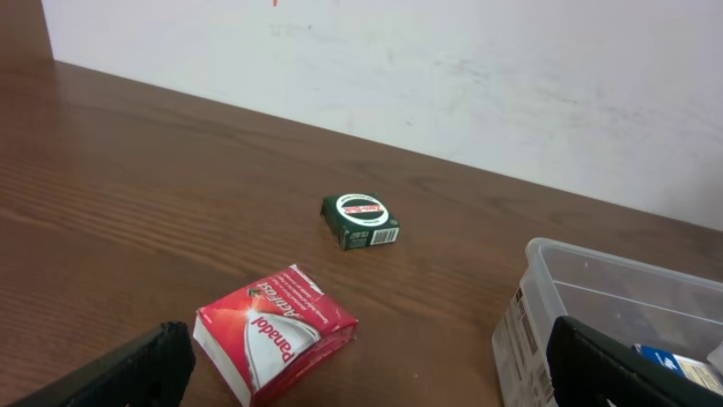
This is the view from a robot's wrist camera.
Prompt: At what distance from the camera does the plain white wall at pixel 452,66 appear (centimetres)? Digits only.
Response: 54.3

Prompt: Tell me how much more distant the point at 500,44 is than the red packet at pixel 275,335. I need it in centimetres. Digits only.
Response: 28.5

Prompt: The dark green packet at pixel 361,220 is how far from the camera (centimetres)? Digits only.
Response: 37.7

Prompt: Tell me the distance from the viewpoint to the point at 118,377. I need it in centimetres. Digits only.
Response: 6.7

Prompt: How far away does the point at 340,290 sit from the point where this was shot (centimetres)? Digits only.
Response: 33.0

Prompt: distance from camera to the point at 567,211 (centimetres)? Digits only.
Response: 56.7

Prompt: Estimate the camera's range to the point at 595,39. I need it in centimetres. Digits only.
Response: 50.3

